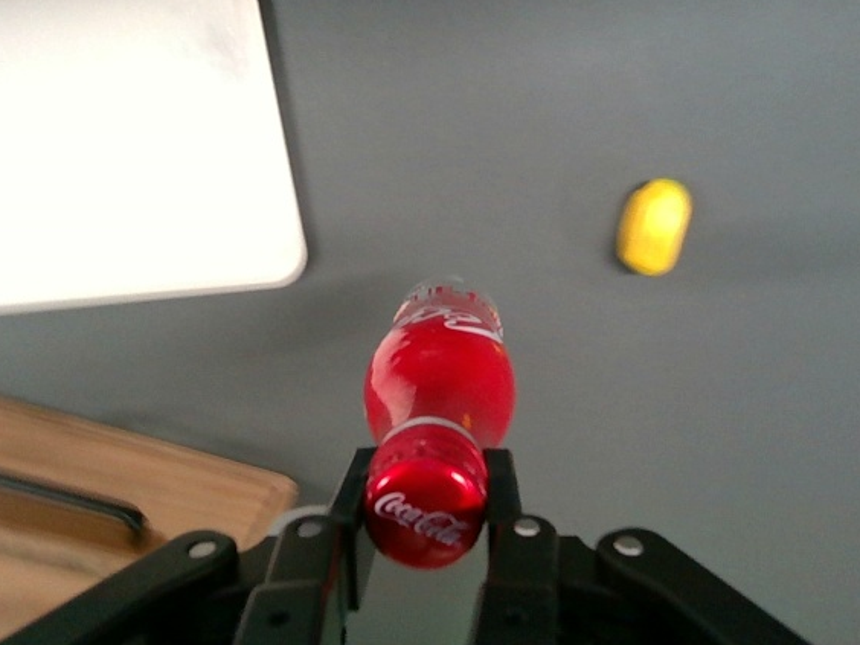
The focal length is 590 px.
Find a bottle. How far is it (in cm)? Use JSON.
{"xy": [439, 391], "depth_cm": 16.6}
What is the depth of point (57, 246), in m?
0.523
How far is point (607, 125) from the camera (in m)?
0.491
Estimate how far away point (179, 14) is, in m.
0.460
